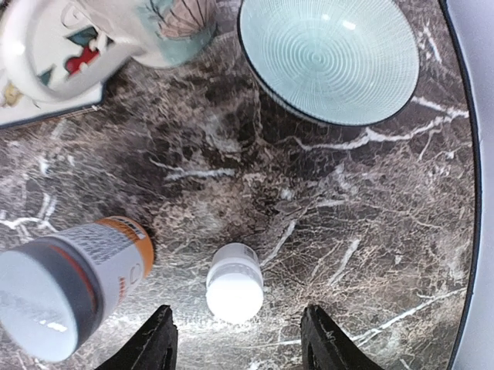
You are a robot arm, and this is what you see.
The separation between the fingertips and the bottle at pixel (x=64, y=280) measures 2.7 inches.
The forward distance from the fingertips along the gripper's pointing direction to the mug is 3.3 inches.
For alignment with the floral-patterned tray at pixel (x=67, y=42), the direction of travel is left.
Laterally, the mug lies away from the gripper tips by 1.8 inches left.
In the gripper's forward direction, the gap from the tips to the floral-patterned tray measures 5.5 inches.
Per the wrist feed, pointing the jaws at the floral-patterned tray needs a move up.
